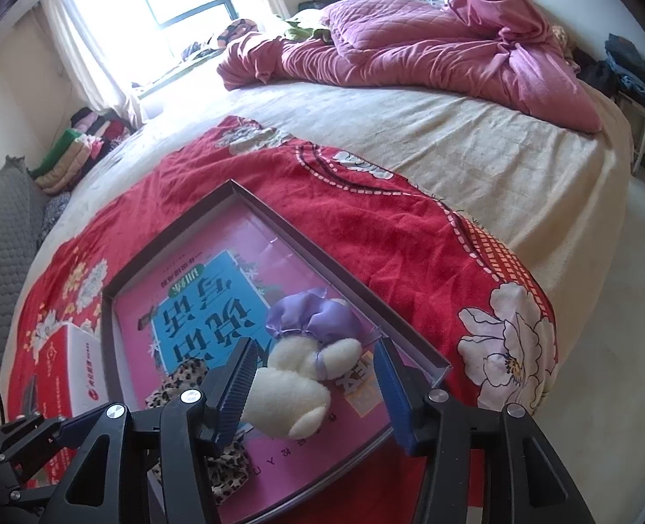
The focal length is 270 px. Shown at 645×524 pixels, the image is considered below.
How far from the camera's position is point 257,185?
1.086 feet

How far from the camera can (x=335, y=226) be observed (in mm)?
246

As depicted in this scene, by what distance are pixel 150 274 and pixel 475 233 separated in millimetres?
345

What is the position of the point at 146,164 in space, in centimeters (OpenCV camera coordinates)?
(-51.7, -29.3, 64.4)

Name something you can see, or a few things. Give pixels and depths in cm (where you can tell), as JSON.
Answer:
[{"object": "crumpled leopard-print cloth", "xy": [183, 381], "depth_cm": 15.9}, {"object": "crumpled pink quilt", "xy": [412, 46]}, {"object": "shallow grey-rimmed box", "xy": [179, 238], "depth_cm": 29.9}, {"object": "purple cap", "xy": [311, 316], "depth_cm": 16.3}, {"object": "red cloth", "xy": [390, 243], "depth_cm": 21.9}]

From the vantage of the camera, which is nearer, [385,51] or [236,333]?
[236,333]

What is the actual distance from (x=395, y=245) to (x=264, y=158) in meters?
0.228

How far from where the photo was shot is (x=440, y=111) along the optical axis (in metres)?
0.352

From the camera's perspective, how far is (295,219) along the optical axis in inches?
10.48

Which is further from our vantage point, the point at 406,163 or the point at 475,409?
the point at 406,163

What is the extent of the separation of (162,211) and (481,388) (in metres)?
0.471

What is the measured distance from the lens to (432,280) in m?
0.190

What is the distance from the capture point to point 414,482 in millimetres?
113

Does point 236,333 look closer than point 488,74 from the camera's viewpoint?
Yes

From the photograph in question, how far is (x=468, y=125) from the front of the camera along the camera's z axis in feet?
1.027

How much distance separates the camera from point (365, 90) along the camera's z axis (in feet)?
1.620

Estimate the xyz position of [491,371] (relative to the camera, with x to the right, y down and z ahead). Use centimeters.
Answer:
(10.5, 6.6, 13.4)

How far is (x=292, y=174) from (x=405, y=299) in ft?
0.692
